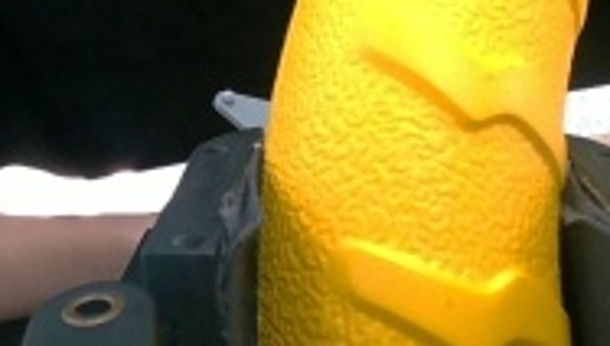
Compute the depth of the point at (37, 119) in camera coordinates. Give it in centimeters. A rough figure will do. roughly 146 cm
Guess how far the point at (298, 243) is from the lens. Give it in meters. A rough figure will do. roughly 0.08 m
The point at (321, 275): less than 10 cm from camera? yes
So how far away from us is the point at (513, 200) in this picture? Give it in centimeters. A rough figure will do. roughly 8 cm
